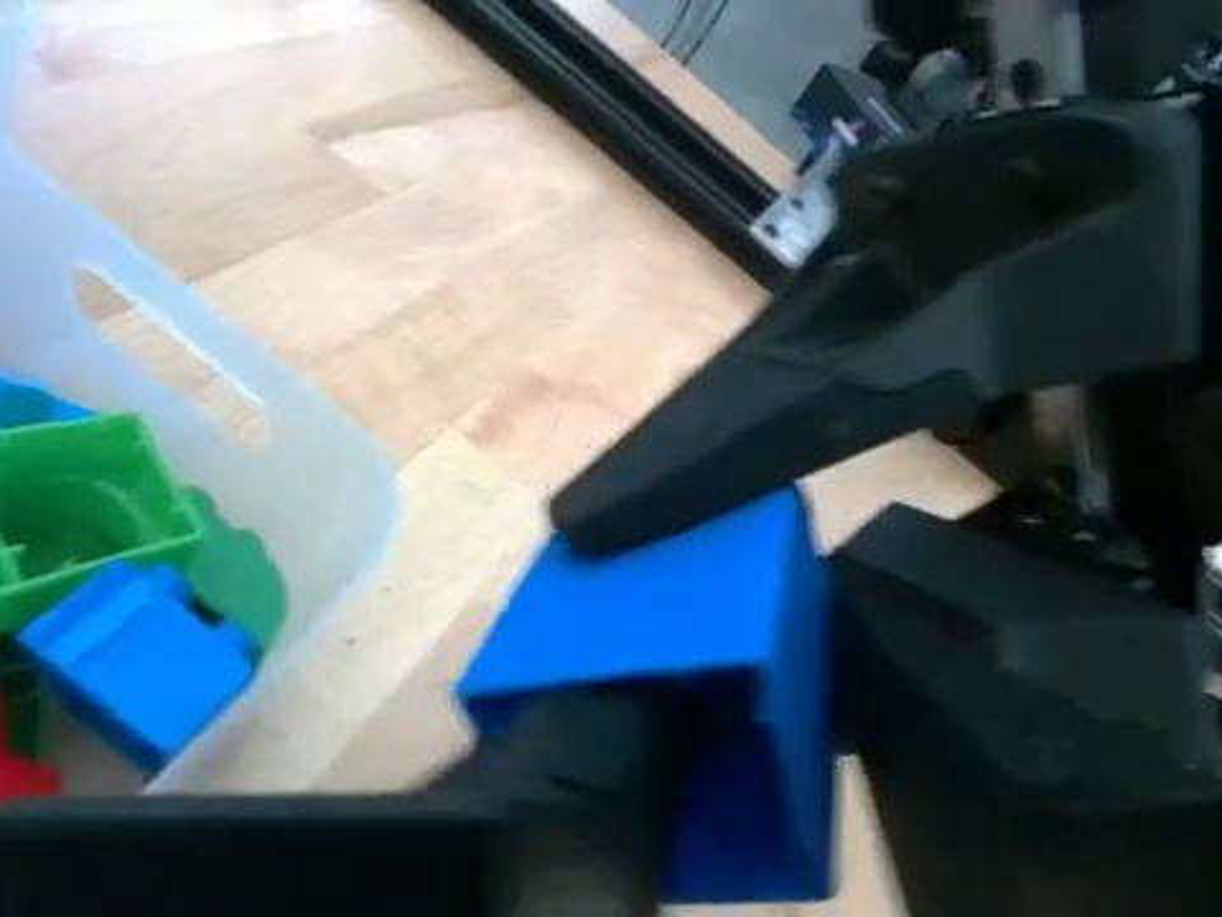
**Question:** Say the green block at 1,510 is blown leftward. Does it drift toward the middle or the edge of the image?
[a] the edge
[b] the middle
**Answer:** [a] the edge

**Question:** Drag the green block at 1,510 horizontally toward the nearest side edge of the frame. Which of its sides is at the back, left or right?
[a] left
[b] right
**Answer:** [b] right

